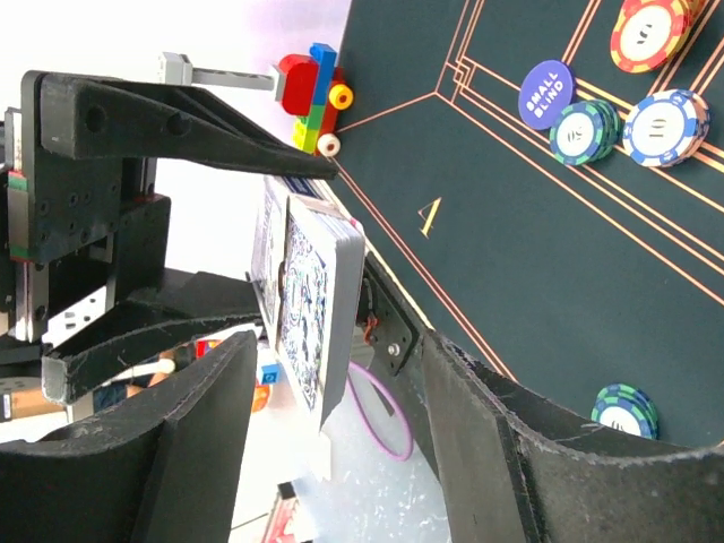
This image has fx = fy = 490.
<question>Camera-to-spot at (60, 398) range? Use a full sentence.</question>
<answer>From where the picture was taken, the spot at (60, 398) is about 0.17 m away.</answer>
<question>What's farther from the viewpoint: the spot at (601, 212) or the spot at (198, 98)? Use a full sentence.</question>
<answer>Checking the spot at (601, 212) against the spot at (198, 98), the farther from the camera turns out to be the spot at (601, 212).</answer>
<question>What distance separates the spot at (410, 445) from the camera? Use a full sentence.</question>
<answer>From where the picture was taken, the spot at (410, 445) is about 0.53 m away.</answer>
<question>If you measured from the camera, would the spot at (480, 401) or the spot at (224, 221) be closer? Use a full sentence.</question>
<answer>Out of the spot at (480, 401) and the spot at (224, 221), closest to the camera is the spot at (480, 401).</answer>
